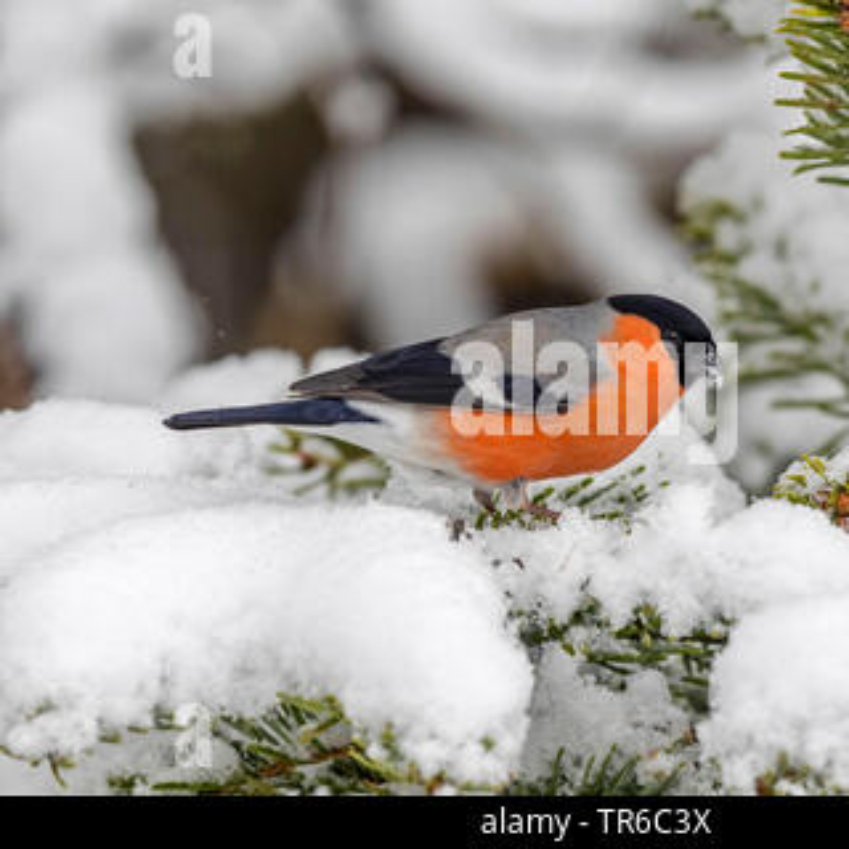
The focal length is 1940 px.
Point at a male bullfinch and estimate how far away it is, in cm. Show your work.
Pixel: (505, 396)
Edge pixels: (165, 423), (712, 364)
Span in the image = sqrt((712 - 165)**2 + (423 - 364)**2) = 550 px
Real span ~ 15.5 cm
Depth = focal length * real span / span in the image = 1940 * 15.5 / 550 = 54.7 cm
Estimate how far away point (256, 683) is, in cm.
41.9
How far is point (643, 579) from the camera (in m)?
0.44
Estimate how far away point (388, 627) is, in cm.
41.1
